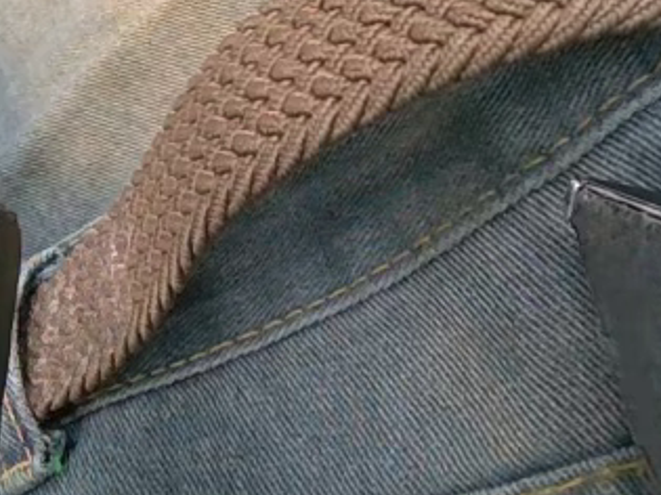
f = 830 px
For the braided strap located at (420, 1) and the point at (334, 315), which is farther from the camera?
point at (334, 315)
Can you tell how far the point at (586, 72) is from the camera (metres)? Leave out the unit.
0.108
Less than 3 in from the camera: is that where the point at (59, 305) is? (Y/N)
N
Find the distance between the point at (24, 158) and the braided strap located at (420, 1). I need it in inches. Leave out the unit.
5.0
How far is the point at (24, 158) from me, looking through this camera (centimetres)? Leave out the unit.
19.3
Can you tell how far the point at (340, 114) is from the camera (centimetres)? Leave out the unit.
10.3
